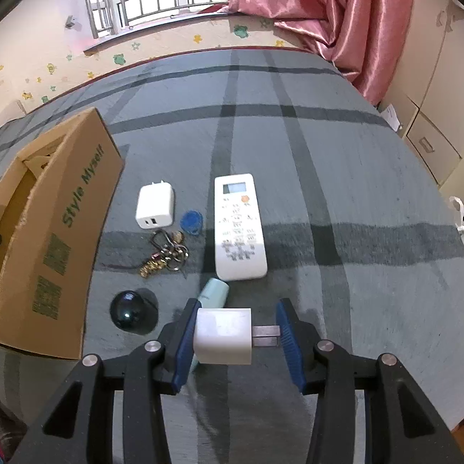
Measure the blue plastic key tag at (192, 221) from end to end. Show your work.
Physical size ≈ 2.9 cm
Opposite edges: (187, 234), (196, 211)
Apparent size = √((196 − 187)² + (234 − 211)²) = 25 px
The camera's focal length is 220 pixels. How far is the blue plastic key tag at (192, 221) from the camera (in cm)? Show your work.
Depth = focal length × physical size / apparent size = 220 × 2.9 / 25 = 25.5 cm
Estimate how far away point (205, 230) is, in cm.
23.8
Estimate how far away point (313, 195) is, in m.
0.253
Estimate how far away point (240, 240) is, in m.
0.212
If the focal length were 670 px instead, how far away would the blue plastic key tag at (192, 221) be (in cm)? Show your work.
Depth = focal length × physical size / apparent size = 670 × 2.9 / 25 = 77.7 cm
